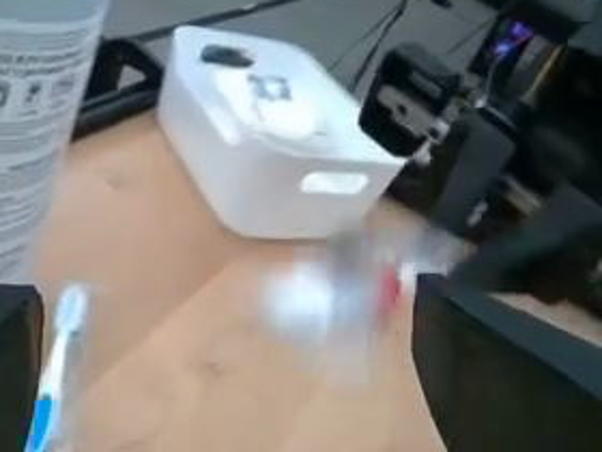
Let me know the depth of pixel 63,366.
(A) 14in
(B) 60in
(C) 29in
(D) 6in
=> (A)
Work out how far pixel 134,134 is from the camera's viewpoint.
(A) 23in
(B) 11in
=> (A)
Looking at this photo, would you say pixel 46,24 is nearer to the camera than pixel 370,354?
(A) No
(B) Yes
=> (B)
Compare the depth of pixel 416,130 and pixel 95,196. Which is farther?
(A) pixel 416,130
(B) pixel 95,196
=> (B)
